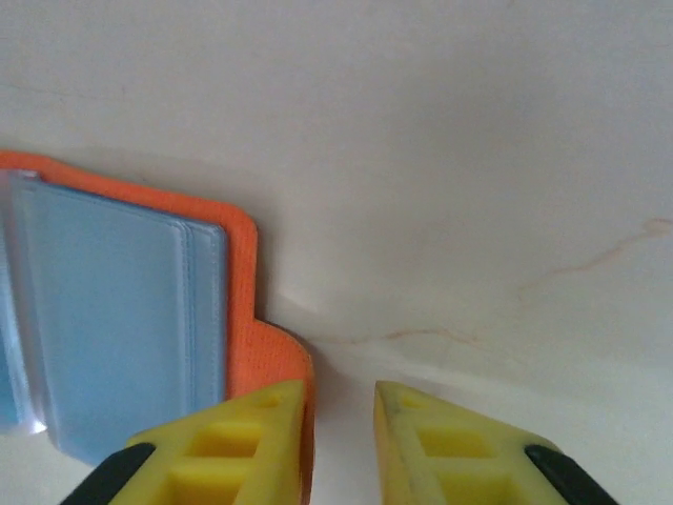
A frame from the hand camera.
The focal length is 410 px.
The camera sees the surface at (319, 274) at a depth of 105 mm.
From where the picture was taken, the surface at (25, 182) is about 115 mm away.
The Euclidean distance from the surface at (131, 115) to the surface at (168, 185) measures 20 mm.
